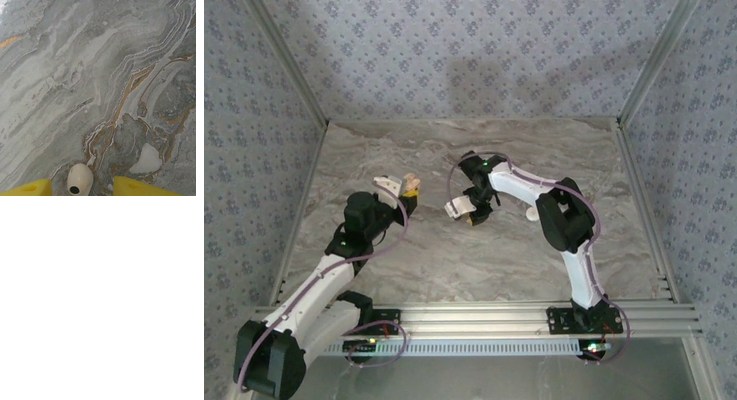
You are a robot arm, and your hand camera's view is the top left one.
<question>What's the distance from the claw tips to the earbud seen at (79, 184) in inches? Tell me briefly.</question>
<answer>It measures 0.4 in.</answer>
